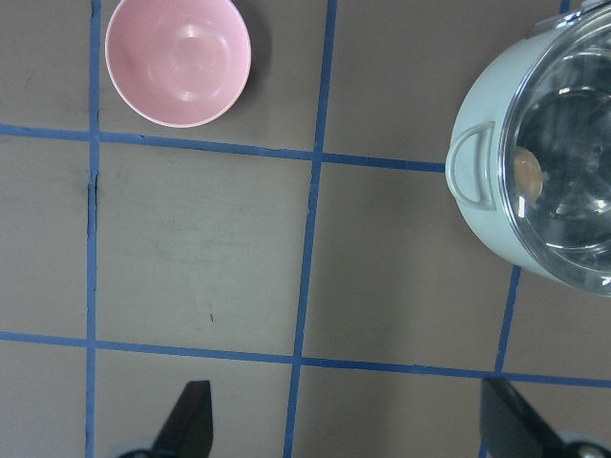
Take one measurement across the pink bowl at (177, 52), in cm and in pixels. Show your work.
Real span ≈ 13.1 cm
Edges: (107, 63), (249, 63)
Apparent span = 249 - 107 = 142 px
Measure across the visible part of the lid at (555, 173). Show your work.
Real span ≈ 19.3 cm
Edges: (555, 40), (555, 276)
Apparent span = 276 - 40 = 236 px
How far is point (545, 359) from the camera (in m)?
0.523
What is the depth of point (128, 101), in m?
0.415
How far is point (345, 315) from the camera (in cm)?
51.0
